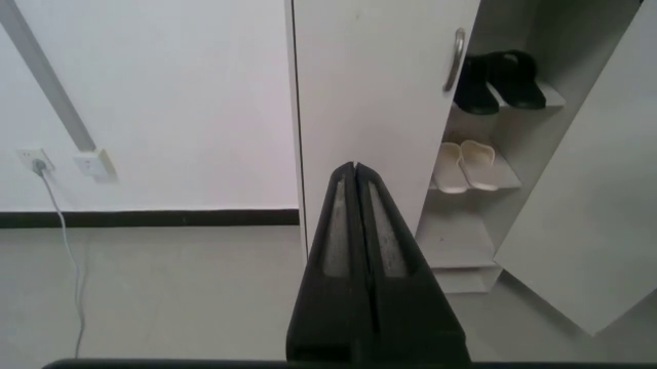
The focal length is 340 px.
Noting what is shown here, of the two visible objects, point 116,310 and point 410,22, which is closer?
point 410,22

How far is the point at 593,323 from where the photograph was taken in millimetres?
677

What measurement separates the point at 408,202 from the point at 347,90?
0.900 feet

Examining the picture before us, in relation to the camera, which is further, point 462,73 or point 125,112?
point 125,112

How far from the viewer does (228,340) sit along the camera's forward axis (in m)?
0.826

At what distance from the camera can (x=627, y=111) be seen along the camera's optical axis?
50.0cm

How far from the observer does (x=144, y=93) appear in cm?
76.9

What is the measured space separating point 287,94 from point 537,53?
1.734 ft

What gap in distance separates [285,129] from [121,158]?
452mm

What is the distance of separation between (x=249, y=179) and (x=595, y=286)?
2.712ft

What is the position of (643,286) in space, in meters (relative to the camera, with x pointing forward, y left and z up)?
(0.575, -0.546, -0.169)

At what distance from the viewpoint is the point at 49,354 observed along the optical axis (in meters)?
0.797

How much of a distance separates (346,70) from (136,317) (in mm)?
826

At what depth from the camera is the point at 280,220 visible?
1.053m

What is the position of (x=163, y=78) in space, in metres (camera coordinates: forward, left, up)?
(0.746, 0.364, 0.246)

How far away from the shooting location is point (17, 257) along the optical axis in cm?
98.8

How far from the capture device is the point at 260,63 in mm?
726

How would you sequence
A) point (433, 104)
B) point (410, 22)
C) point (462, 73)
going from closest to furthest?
point (410, 22) < point (433, 104) < point (462, 73)

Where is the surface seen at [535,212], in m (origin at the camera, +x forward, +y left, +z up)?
(0.684, -0.428, -0.050)

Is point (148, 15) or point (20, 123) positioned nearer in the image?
point (148, 15)

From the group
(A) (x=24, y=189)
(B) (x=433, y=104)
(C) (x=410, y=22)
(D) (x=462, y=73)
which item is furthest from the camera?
(A) (x=24, y=189)

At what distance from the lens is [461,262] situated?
2.735 ft

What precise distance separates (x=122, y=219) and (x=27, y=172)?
26.5 centimetres
